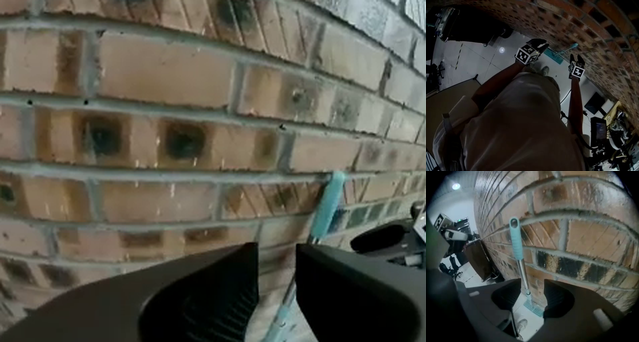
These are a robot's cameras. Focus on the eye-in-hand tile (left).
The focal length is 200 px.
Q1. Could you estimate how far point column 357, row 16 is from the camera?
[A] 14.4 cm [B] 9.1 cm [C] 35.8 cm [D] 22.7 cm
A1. [A] 14.4 cm

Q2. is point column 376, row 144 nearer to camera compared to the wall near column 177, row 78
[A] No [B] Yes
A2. [A] No

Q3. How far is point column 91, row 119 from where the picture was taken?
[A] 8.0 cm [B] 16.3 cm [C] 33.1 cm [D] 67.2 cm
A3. [B] 16.3 cm

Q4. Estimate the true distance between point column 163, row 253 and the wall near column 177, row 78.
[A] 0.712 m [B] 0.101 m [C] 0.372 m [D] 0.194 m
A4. [D] 0.194 m

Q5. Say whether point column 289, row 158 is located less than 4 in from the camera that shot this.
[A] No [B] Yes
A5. [A] No

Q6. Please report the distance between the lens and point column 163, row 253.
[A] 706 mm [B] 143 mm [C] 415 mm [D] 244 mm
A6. [D] 244 mm

